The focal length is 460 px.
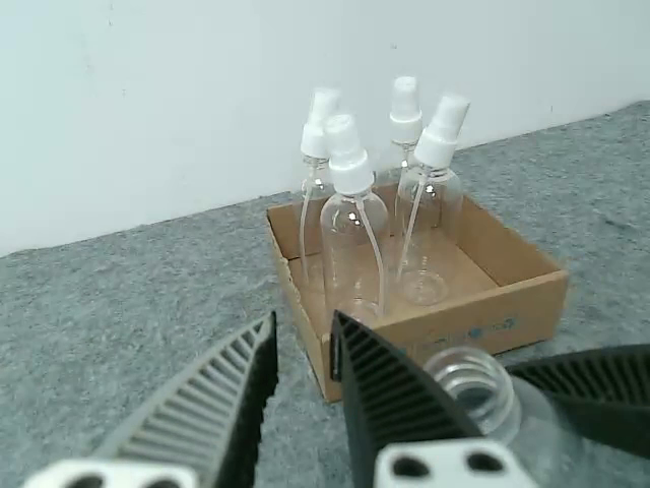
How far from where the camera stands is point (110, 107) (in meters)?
0.408

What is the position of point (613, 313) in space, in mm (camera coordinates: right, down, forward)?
(199, 46, 315)

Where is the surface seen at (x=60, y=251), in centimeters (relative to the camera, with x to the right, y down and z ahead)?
(-25.0, 0.5, 43.7)

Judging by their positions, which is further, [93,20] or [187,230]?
[187,230]

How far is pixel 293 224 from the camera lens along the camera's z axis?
0.371 meters

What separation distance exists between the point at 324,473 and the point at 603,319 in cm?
21.4

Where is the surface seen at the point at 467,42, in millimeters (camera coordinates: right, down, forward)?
(159, -224, 507)

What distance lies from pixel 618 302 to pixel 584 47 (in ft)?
1.307

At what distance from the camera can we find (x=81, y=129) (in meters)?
0.408

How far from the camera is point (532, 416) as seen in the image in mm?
116

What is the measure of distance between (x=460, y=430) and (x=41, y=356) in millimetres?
329

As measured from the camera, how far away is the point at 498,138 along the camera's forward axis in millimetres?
593

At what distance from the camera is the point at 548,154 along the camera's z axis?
54.7cm

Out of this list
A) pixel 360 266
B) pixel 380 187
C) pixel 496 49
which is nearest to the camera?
pixel 360 266

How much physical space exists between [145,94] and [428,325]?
0.324 meters

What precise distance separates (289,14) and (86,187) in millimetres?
249

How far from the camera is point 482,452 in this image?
7.2cm

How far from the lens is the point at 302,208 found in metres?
0.336

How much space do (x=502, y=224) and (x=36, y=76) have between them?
387 millimetres

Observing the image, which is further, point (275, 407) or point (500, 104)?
point (500, 104)

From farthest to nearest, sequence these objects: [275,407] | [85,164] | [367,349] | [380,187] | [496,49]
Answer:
[496,49] > [85,164] > [380,187] > [275,407] > [367,349]

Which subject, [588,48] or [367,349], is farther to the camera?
[588,48]

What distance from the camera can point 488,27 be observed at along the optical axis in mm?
508
